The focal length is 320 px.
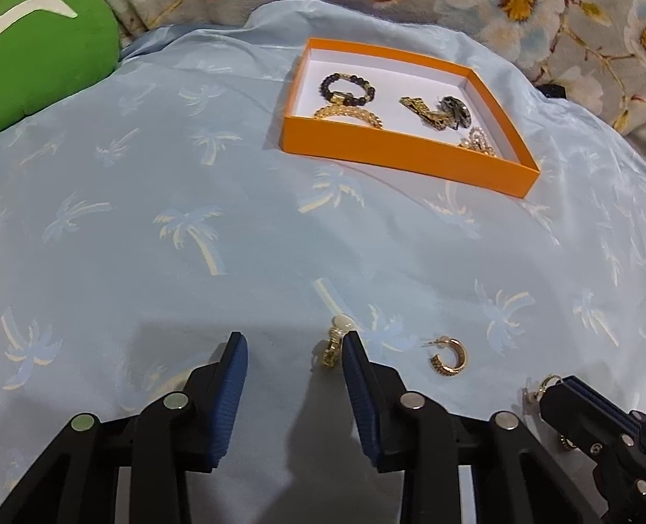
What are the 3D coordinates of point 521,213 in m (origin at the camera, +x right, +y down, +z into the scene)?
(0.156, -0.037, 0.216)

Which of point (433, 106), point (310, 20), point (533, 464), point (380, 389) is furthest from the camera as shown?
point (310, 20)

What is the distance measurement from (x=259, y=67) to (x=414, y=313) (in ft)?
1.048

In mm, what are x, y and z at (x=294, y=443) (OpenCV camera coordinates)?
(-9, 66, 104)

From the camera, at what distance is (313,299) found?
0.146m

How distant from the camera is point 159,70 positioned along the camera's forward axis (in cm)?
27.7

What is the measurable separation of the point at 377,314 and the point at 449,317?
0.125ft

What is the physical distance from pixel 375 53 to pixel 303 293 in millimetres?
324

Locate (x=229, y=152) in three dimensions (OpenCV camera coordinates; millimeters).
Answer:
(-65, -78, 212)

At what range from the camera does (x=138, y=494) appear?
4.3 centimetres

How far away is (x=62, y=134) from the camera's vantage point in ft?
0.703

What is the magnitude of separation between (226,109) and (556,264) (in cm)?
29.2

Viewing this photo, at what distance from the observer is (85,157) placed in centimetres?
19.5

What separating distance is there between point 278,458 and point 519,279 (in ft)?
0.544

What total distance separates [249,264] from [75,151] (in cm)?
19.9

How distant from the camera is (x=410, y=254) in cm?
17.2

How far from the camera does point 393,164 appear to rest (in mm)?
220

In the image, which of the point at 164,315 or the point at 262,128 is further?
the point at 262,128

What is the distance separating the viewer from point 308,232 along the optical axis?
172mm

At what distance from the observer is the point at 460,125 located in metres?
0.285

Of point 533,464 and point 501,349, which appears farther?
point 501,349

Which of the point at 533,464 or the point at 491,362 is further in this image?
the point at 491,362

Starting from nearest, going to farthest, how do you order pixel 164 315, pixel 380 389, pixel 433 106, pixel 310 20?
pixel 380 389
pixel 164 315
pixel 433 106
pixel 310 20
